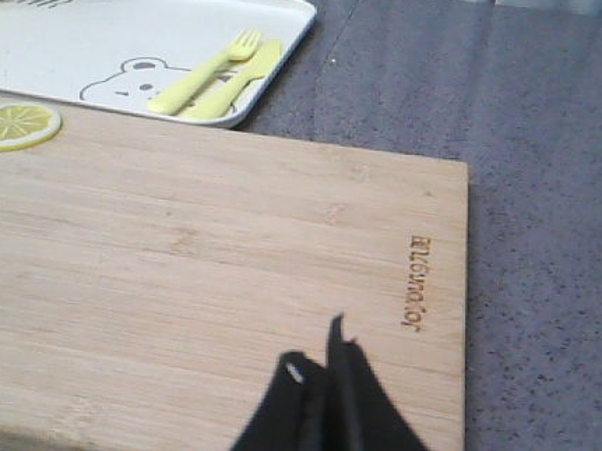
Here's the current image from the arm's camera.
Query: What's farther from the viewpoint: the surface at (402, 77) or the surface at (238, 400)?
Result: Checking the surface at (402, 77) against the surface at (238, 400), the farther from the camera turns out to be the surface at (402, 77).
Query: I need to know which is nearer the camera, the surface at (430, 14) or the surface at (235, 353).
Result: Of the two, the surface at (430, 14) and the surface at (235, 353), the one nearest the camera is the surface at (235, 353).
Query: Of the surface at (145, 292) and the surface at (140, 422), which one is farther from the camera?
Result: Of the pair the surface at (140, 422) and the surface at (145, 292), the one farther out is the surface at (145, 292).
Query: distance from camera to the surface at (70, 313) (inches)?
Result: The surface at (70, 313) is at a depth of 12.1 in.
